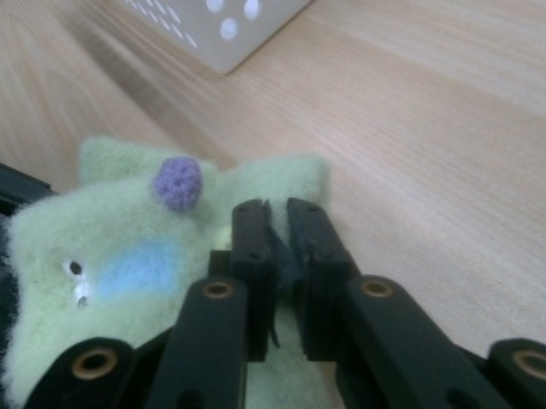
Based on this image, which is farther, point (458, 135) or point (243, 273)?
point (458, 135)

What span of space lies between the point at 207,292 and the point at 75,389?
0.084ft

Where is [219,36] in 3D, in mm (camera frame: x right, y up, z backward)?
(-26, 80, -173)

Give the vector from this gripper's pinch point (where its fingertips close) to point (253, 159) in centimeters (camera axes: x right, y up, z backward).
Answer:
(-0.7, 2.6, -4.9)

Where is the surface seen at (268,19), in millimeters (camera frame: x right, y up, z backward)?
(-2, 92, -184)

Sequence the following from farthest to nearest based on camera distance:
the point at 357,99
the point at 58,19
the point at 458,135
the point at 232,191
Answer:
1. the point at 58,19
2. the point at 357,99
3. the point at 458,135
4. the point at 232,191

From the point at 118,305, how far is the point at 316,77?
13.2 centimetres

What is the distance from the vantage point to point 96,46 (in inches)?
10.02

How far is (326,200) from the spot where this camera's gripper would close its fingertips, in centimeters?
3.7

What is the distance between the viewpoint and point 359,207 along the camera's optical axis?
0.448ft

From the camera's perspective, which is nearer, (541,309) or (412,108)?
(541,309)

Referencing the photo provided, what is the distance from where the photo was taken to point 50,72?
260 millimetres

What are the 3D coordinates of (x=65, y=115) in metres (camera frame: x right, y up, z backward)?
(-0.134, 0.058, -0.228)

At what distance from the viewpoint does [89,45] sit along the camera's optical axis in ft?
0.85

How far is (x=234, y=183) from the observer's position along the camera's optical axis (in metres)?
0.11

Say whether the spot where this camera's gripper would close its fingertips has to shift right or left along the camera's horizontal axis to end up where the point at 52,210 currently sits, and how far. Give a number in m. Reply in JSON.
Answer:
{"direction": "left", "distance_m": 0.056}

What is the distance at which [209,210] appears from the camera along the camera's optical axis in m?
0.10

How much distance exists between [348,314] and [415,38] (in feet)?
0.46

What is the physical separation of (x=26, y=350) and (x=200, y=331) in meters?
0.06

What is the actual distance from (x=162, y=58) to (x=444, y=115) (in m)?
0.16

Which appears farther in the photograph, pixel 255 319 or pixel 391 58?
pixel 391 58

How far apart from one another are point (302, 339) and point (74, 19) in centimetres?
32.2

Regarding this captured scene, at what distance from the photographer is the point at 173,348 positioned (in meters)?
0.05

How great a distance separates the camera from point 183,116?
0.19m

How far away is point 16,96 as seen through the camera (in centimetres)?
26.2

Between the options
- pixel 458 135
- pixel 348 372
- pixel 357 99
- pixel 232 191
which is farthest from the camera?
pixel 357 99

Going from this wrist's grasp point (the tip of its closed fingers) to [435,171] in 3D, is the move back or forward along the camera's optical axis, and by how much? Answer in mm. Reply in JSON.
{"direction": "forward", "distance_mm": 21}
